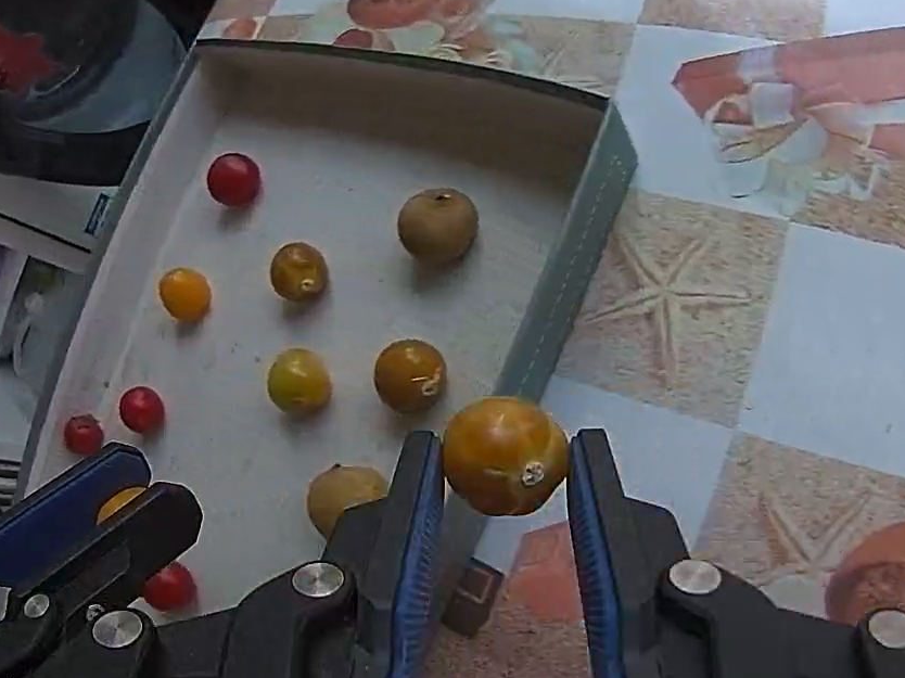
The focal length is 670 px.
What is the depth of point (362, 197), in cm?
24.5
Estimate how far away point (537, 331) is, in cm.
17.7
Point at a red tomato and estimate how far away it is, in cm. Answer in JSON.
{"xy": [140, 408], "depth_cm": 24.4}
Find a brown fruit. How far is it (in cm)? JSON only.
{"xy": [436, 222], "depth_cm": 20.6}
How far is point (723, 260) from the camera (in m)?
0.190
